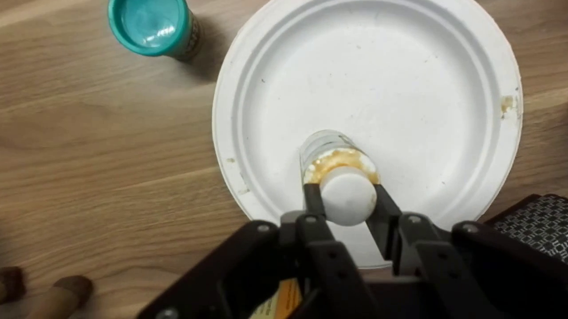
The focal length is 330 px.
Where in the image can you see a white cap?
(349,199)

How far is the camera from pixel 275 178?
0.260 metres

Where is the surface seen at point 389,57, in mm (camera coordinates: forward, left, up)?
(241, -76, 77)

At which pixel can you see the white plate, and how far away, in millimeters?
(381, 88), 245 millimeters

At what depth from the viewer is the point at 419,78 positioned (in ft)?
0.789

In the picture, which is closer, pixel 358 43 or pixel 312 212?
pixel 312 212

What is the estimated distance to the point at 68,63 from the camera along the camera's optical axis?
0.267 metres

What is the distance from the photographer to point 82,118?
272mm

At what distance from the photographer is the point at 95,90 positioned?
268 millimetres

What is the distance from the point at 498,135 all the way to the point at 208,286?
22.1 cm

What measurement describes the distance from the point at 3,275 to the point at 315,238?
31.2cm

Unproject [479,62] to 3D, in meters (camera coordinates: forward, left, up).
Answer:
(0.219, -0.130, 0.067)

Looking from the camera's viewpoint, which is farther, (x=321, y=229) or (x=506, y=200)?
(x=506, y=200)

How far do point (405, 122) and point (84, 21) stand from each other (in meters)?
0.266

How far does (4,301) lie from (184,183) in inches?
7.43

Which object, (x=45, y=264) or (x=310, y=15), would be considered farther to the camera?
(x=45, y=264)

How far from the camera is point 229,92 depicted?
23.9 centimetres

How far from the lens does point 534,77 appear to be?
235 millimetres

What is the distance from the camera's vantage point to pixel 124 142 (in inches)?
10.67
